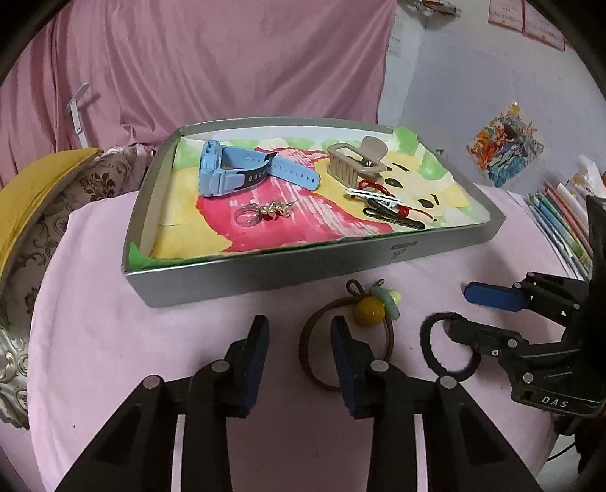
<question>What's the distance to the blue watch @ x=235, y=170 from the camera position (centimeters)? A rough figure will do.</question>
<answer>The camera is 17 cm from the blue watch @ x=235, y=170.</answer>
<question>What is the distance between the pink-covered table @ x=189, y=341 and the spot at pixel x=312, y=120, measured point to point (centimeters)? A rough figure will do.</question>
<answer>Just about 32 cm.</answer>
<question>How far is the spot at pixel x=196, y=96 from where the picture was taken (centimeters)? A rough figure will do.</question>
<answer>The camera is 77 cm from the spot at pixel x=196, y=96.</answer>
<question>Which of the spot at pixel x=338, y=113 and the pink-covered table @ x=189, y=341 is at the front, depth-wise?</question>
<answer>The pink-covered table @ x=189, y=341 is in front.</answer>
